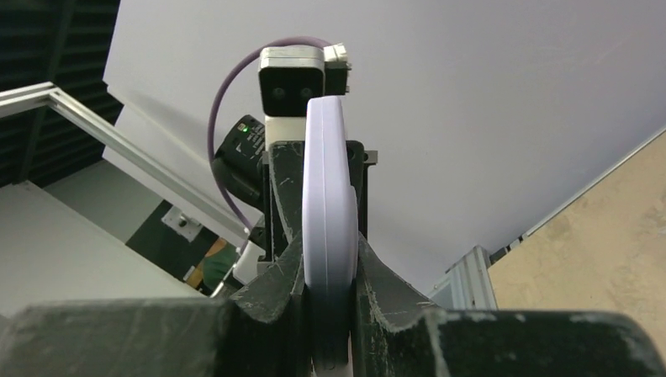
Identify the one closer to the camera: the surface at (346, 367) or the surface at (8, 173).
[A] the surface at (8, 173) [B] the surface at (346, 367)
B
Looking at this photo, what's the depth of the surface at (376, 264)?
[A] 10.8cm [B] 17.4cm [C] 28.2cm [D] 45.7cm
A
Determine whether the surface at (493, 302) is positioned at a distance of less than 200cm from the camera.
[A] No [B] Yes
B
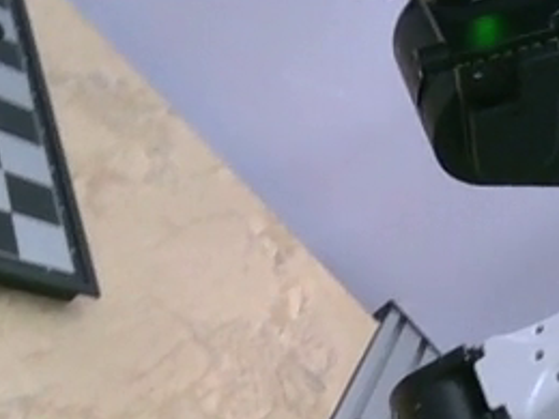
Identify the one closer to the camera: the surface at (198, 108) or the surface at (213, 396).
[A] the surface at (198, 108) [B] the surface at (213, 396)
B
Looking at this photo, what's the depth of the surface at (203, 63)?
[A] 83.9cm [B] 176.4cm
A
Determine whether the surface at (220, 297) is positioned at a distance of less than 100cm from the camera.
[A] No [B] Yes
B
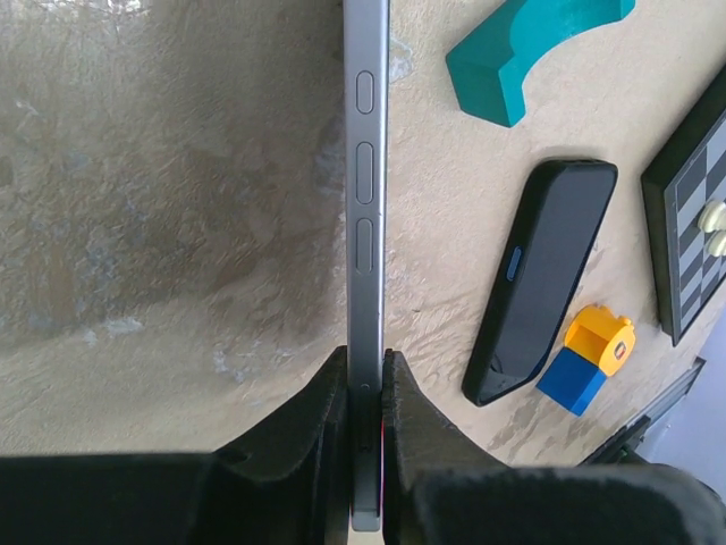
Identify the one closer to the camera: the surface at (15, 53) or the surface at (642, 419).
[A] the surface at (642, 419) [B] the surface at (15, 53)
B
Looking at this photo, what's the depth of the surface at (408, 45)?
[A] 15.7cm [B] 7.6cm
A
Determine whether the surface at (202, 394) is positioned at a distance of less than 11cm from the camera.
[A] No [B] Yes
A
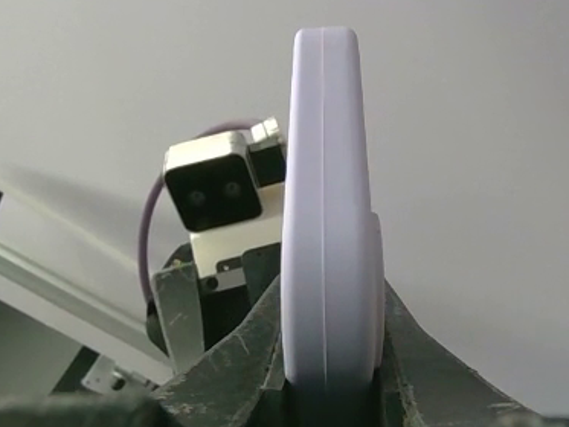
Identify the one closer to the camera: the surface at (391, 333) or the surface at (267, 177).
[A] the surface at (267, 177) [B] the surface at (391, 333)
B
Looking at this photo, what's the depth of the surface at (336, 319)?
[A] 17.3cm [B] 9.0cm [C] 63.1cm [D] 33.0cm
B
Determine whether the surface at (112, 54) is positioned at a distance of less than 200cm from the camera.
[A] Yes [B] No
A
